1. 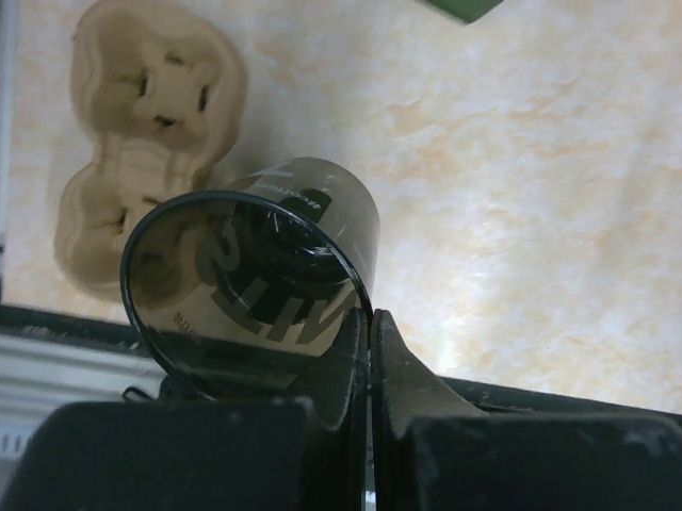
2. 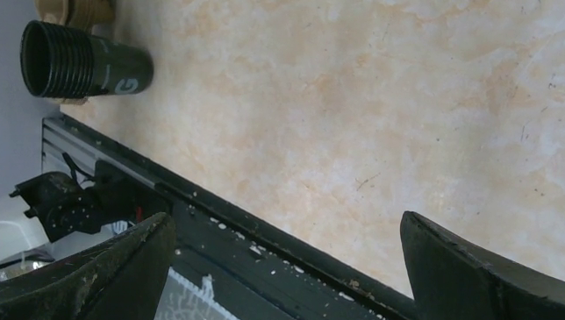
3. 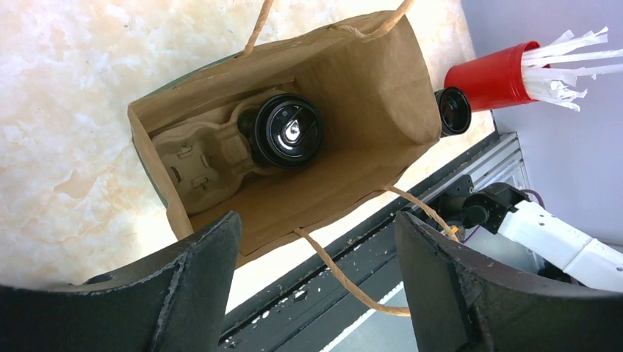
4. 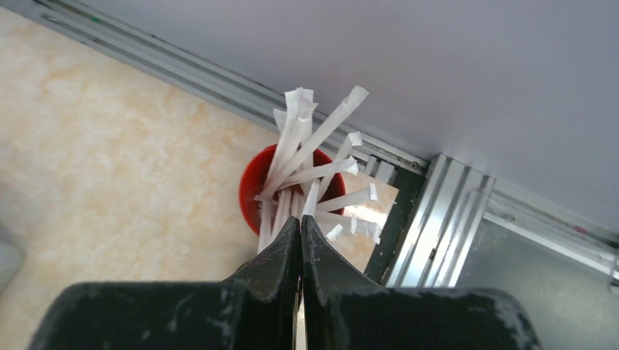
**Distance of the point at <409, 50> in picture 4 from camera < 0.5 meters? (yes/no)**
yes

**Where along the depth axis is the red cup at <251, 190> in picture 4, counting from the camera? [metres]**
0.322

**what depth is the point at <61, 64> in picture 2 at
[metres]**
0.441

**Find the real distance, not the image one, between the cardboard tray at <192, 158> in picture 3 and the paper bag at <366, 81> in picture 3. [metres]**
0.246

